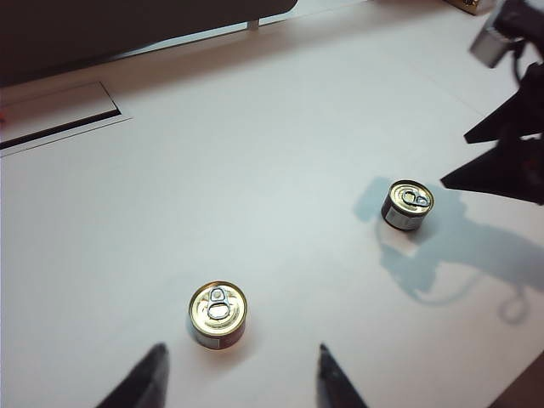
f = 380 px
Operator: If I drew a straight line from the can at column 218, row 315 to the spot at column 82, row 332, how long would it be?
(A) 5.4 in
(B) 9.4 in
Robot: (A) 5.4 in
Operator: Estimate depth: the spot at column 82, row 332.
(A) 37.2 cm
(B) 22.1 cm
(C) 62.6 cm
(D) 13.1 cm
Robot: (A) 37.2 cm
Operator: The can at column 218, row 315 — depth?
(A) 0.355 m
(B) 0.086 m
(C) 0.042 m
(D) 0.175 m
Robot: (A) 0.355 m
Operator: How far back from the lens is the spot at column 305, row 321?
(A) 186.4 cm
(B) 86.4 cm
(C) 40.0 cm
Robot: (C) 40.0 cm
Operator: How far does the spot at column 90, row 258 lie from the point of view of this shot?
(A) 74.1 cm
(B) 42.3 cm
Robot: (B) 42.3 cm
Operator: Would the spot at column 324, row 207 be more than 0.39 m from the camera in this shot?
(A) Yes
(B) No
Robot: (A) Yes
